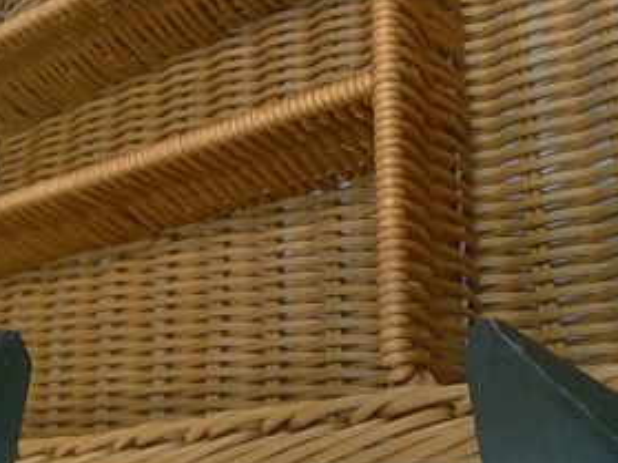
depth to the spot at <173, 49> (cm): 37.1
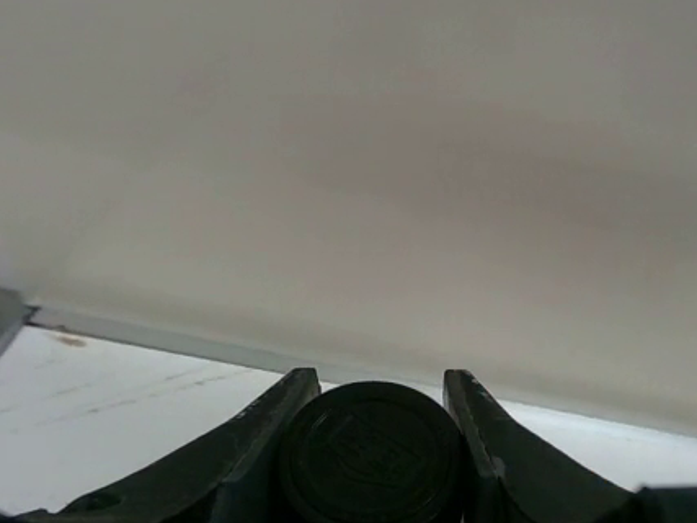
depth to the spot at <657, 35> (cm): 40.1
